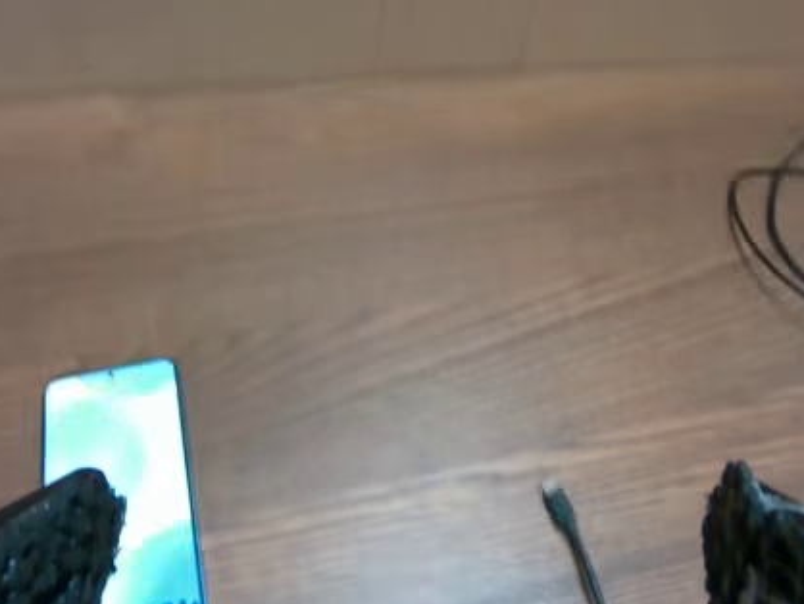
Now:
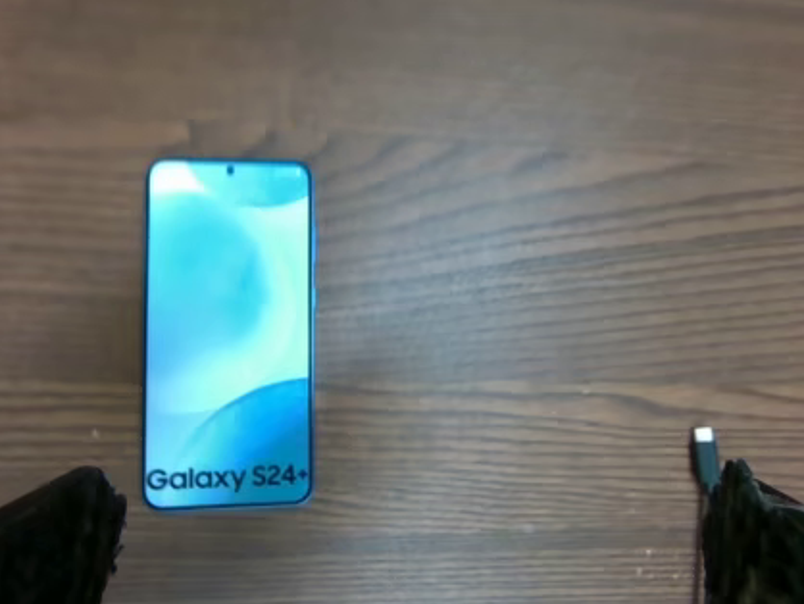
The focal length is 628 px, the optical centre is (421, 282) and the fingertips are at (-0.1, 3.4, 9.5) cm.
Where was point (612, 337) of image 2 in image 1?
[447, 431]
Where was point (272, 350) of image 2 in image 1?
[156, 504]
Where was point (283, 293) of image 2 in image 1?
[161, 457]
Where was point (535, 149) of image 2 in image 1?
[348, 314]
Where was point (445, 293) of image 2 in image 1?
[301, 429]
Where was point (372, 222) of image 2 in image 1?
[231, 391]
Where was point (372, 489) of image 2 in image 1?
out of view
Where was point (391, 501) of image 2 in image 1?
out of view
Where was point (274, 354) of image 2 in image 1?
[158, 507]
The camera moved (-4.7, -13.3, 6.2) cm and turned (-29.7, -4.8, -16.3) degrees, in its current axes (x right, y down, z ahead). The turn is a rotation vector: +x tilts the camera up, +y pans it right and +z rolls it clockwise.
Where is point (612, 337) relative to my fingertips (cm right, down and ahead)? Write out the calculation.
Same point in image 1: (447, 431)
Lens distortion: small
Without the rotation = (447, 431) rotated by (29.7, 4.8, 16.3) degrees = (505, 111)
Shift in y = 111 - 337 = -226 px
Pixels from centre = 111 - 282 = -171 px
Depth = (focal length * move down - pixels from centre * move ahead) / shift = (628 * (-13.3) - (-171) * 6.2) / (-226) = (-8352.4 - (-1060.2)) / (-226) = -7292.2 / (-226) = 32.3 cm
Right of the camera = (x - centre x) * depth / focal length = (612 - 421) * 32.3 / 628 = 9.8 cm
Down from the camera = (y - centre y) * depth / focal length = (337 - 282) * 32.3 / 628 = 2.8 cm
Offset = (right, down, depth) - fingertips = (9.8, 2.8, 32.3) - (-0.1, 3.4, 9.5) = (9.9, -0.6, 22.8) cm
Is that point where the fingertips would close? no
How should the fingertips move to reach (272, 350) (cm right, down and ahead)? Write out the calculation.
Same point in image 1: (156, 504)
Lens distortion: small
Without the rotation = (156, 504) rotated by (29.7, 4.8, 16.3) degrees = (216, 99)
Shift in y = 99 - 350 = -251 px
Pixels from centre = 99 - 282 = -183 px
Depth = (focal length * move down - pixels from centre * move ahead) / shift = (628 * (-13.3) - (-183) * 6.2) / (-251) = (-8352.4 - (-1134.6)) / (-251) = -7217.8 / (-251) = 28.8 cm
Right of the camera = (x - centre x) * depth / focal length = (272 - 421) * 28.8 / 628 = -6.8 cm
Down from the camera = (y - centre y) * depth / focal length = (350 - 282) * 28.8 / 628 = 3.1 cm
Offset = (right, down, depth) - fingertips = (-6.8, 3.1, 28.8) - (-0.1, 3.4, 9.5) = (-6.7, -0.3, 19.3) cm
Is that point where the fingertips would close? no
